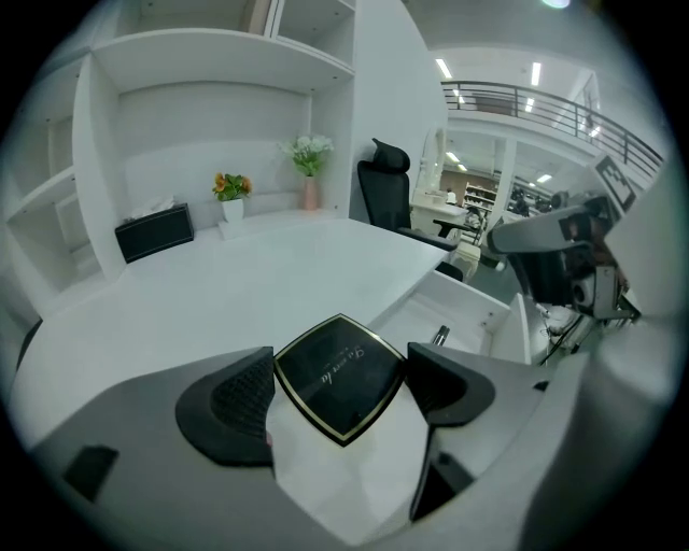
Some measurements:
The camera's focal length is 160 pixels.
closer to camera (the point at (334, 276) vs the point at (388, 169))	The point at (334, 276)
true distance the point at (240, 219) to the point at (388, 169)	83.1cm
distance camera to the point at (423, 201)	143.6cm
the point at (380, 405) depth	8.2cm
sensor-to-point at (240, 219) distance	47.0cm
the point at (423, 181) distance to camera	140.5cm
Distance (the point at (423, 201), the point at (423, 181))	21.8cm
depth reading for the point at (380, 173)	82.8cm
